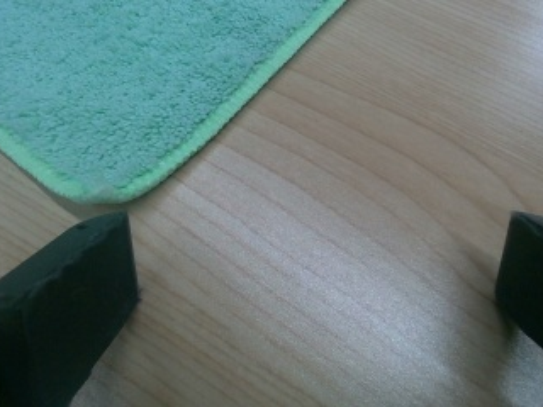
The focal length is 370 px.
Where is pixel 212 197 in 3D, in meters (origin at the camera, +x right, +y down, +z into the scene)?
(-0.017, -0.002, 0.109)

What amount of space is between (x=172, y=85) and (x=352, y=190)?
0.233 feet

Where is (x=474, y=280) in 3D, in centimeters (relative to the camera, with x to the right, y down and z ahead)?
(5.4, 2.0, 9.6)

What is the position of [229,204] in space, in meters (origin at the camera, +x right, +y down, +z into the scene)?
(-0.012, 0.000, 0.108)

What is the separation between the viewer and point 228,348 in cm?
9.0

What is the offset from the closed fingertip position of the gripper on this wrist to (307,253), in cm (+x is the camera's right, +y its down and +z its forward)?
(-0.2, 0.5, -1.1)

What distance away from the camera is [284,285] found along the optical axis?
9.7 cm

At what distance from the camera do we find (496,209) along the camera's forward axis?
0.344 feet

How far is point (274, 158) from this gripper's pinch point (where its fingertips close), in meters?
0.025

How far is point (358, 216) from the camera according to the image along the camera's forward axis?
0.105 m

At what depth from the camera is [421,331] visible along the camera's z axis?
0.091m

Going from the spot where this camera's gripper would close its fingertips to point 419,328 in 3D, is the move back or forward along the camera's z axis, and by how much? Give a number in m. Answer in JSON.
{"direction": "back", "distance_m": 0.021}

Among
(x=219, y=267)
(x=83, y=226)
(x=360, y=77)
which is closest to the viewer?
(x=83, y=226)

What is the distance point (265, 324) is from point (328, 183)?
44 mm

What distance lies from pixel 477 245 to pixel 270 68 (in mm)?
88

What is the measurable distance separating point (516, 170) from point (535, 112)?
2.6cm

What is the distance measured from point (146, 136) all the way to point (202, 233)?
0.038 metres

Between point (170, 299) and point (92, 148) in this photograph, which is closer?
point (170, 299)

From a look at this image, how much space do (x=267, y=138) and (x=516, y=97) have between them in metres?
0.087

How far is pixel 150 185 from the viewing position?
11.0 centimetres

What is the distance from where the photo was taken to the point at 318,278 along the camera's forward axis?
3.83 inches

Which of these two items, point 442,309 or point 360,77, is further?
point 360,77

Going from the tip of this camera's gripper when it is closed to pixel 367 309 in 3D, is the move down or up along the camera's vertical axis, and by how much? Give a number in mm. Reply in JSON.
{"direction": "down", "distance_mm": 19}

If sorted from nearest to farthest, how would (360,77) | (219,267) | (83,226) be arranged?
(83,226) → (219,267) → (360,77)

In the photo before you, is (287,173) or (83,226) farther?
(287,173)

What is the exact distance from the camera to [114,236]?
0.076 m

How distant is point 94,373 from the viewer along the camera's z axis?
3.50 inches
